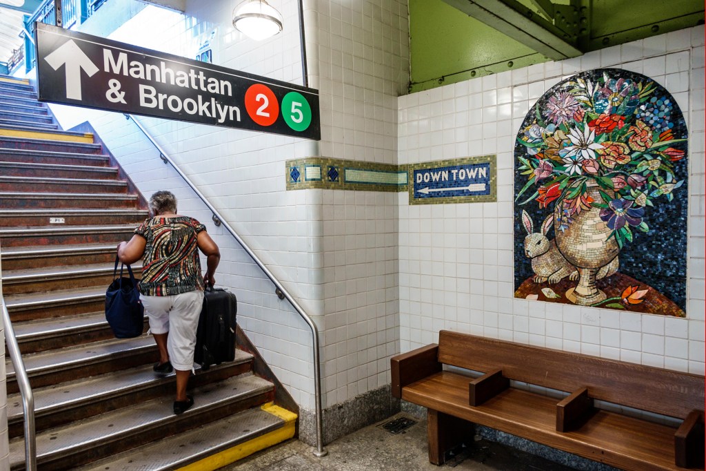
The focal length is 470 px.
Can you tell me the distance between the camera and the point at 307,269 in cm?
356

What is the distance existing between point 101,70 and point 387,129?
8.06 ft

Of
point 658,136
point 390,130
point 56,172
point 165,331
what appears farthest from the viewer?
point 56,172

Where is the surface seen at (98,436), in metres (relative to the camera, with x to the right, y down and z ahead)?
(-1.59, 1.25, 2.90)

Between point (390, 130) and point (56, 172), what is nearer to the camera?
point (390, 130)

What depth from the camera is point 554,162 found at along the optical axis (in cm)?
323

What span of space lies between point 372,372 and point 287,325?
0.86 metres

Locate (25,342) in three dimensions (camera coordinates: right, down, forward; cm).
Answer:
(-237, 78, 337)

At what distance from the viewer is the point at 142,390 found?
3369 millimetres

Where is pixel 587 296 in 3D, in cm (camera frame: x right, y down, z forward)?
(157, 41, 312)

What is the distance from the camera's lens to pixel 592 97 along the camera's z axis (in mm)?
3074

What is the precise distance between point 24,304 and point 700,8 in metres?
4.96

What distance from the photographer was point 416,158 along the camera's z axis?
404 centimetres

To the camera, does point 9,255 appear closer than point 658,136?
No

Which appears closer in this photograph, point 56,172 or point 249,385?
point 249,385

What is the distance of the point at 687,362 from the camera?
274 cm

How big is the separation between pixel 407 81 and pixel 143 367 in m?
3.29

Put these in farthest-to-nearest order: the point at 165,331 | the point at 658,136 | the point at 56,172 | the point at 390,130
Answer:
the point at 56,172 → the point at 390,130 → the point at 165,331 → the point at 658,136

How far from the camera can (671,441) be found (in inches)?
101

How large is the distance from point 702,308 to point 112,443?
3652mm

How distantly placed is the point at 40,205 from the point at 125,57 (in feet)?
11.2

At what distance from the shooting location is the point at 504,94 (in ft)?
11.4

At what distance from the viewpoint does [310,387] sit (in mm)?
3561
